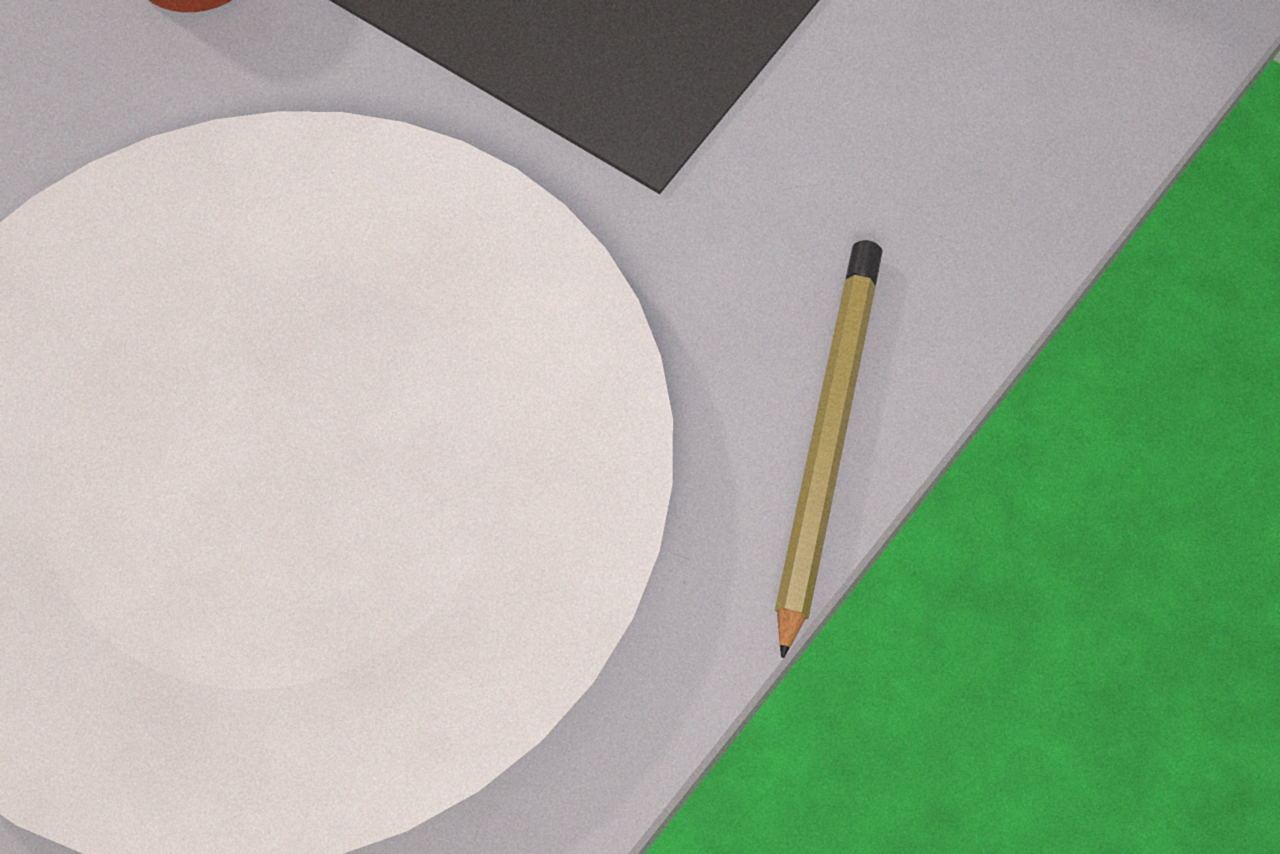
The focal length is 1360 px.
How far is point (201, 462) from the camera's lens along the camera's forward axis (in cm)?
43.7

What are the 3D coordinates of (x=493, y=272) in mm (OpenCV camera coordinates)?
(-49, -52, 459)

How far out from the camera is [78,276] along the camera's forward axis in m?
0.457

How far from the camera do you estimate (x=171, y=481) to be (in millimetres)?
434

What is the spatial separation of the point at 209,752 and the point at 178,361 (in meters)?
0.133

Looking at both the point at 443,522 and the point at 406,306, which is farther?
the point at 406,306

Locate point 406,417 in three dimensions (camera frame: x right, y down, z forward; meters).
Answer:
(-0.076, -0.003, 0.444)

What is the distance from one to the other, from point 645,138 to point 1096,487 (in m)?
1.057

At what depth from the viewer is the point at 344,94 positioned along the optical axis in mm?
502

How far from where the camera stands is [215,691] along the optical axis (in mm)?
406

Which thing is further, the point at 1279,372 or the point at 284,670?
the point at 1279,372

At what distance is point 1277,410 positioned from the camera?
1.458 m

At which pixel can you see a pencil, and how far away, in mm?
[827,443], 434 mm

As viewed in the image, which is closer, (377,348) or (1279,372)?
(377,348)

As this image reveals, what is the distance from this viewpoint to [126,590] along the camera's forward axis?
41.9 centimetres

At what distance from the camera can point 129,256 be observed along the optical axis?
1.514ft

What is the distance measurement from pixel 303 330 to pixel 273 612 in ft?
0.321

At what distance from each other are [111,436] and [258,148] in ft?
0.367
